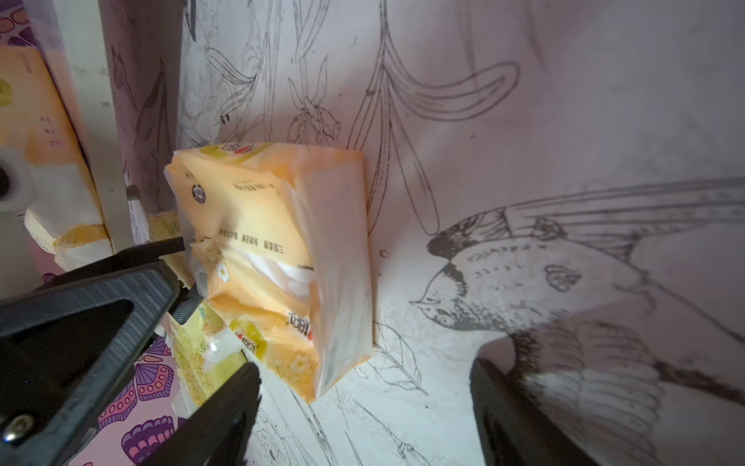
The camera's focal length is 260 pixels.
Distance and direction, both horizontal and vertical, from the gripper's aim to the yellow tissue pack at <272, 217>? I need it in centimetres.

left by 3.6, then up by 4.7

Distance the end effector must still advance to draw level with the yellow tissue pack at <272, 217>? I need it in centimetres. Number only.

2.8

